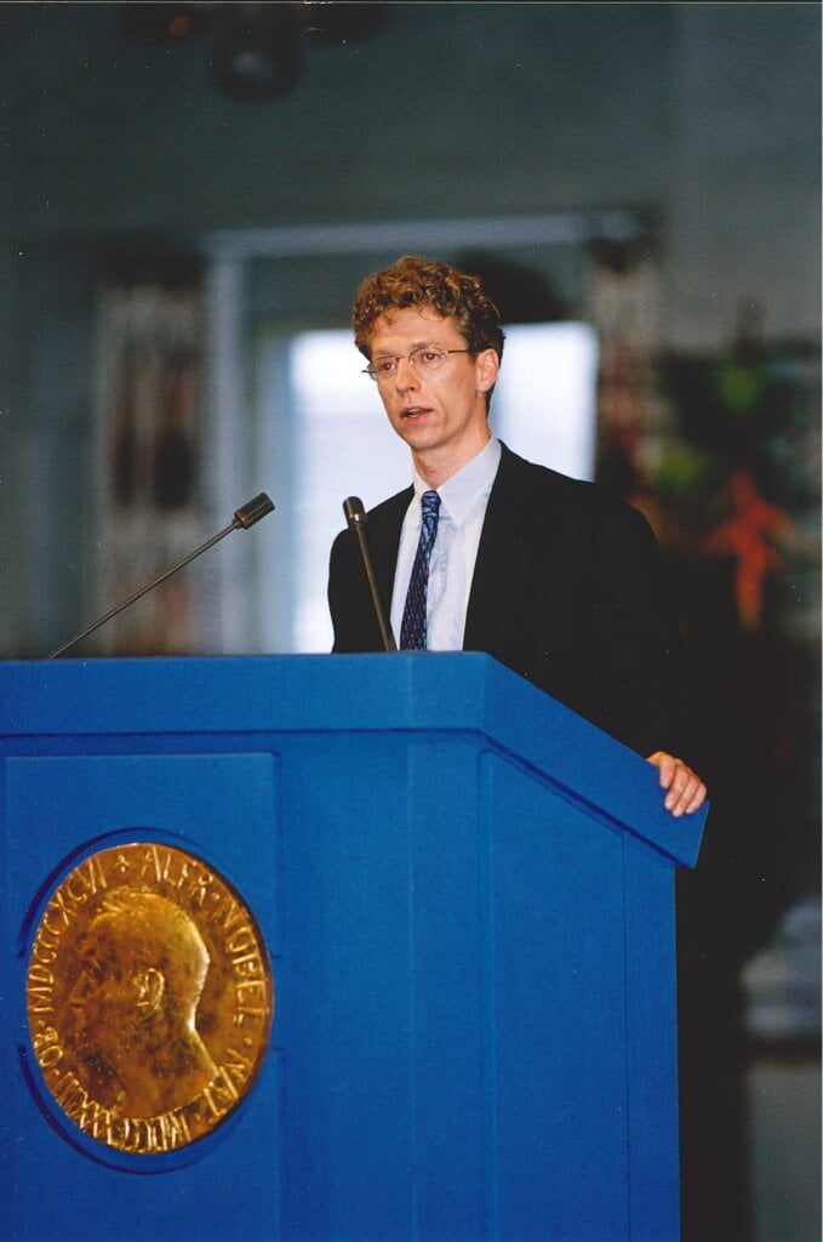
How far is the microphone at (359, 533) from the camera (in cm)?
694.1
